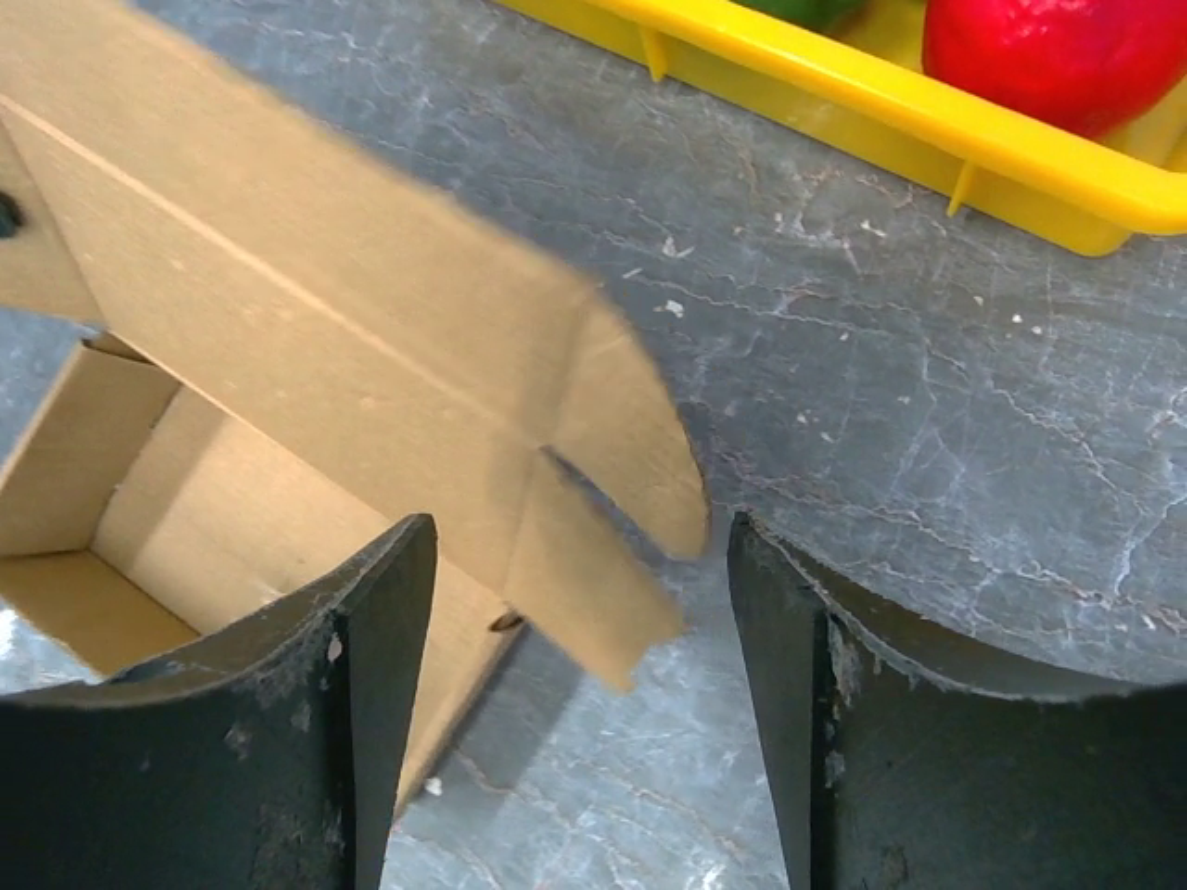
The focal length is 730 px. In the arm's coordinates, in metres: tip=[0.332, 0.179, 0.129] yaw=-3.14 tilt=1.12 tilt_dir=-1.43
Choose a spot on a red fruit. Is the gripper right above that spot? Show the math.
Red fruit: at (1082, 65)
Where the gripper would land: (614, 546)
Offset right in the image ≈ 0.127 m
Offset up in the image ≈ 0.128 m
Image right, in the arm's axes = (cos(yaw), sin(yaw)) = (cos(-3.14), sin(-3.14)) = (-1.000, -0.002)
Image up, in the arm's axes = (-sin(yaw), cos(yaw)) = (0.002, -1.000)
Move = offset right × image right + offset up × image up = 0.127 × (-1.000, -0.002) + 0.128 × (0.002, -1.000) = (-0.127, -0.128) m
Goal = tip + move = (0.332, 0.179) + (-0.127, -0.128) = (0.205, 0.051) m
Length of the move = √((-0.127)² + (-0.128)²) = 0.180 m
Lined up (within 0.02 m)? 0.180 ≥ 0.02, so no
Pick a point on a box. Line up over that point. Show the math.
Box: at (323, 394)
Where the gripper would land: (614, 546)
Offset right in the image ≈ -0.078 m
Offset up in the image ≈ 0.042 m
Image right, in the arm's axes = (cos(yaw), sin(yaw)) = (cos(-3.14), sin(-3.14)) = (-1.000, -0.002)
Image up, in the arm's axes = (-sin(yaw), cos(yaw)) = (0.002, -1.000)
Move = offset right × image right + offset up × image up = -0.078 × (-1.000, -0.002) + 0.042 × (0.002, -1.000) = (0.078, -0.042) m
Goal = tip + move = (0.332, 0.179) + (0.078, -0.042) = (0.410, 0.137) m
Length of the move = √(0.078² + (-0.042)²) = 0.089 m
Lined up already (within 0.02 m)? 0.089 ≥ 0.02, so no
